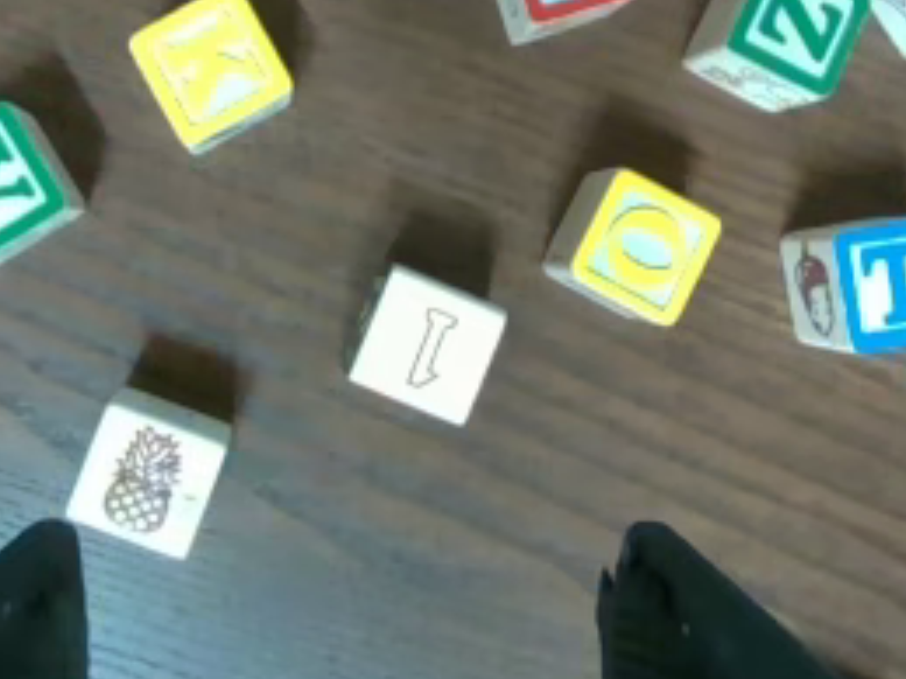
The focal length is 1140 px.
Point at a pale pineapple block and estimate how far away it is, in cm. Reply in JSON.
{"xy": [162, 446], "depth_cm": 26.7}
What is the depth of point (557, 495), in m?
0.303
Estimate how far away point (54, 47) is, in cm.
30.1
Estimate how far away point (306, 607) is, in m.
0.297
